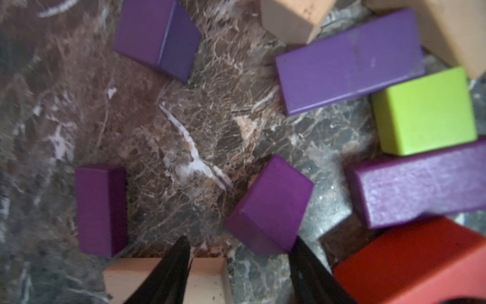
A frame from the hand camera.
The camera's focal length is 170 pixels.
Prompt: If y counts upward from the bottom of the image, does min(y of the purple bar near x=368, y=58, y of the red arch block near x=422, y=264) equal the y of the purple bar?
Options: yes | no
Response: no

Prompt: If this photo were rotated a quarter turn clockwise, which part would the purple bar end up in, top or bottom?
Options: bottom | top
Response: bottom

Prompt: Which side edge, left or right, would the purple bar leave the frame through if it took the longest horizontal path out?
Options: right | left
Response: left

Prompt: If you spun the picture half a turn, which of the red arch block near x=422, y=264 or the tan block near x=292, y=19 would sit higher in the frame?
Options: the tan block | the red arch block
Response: the red arch block

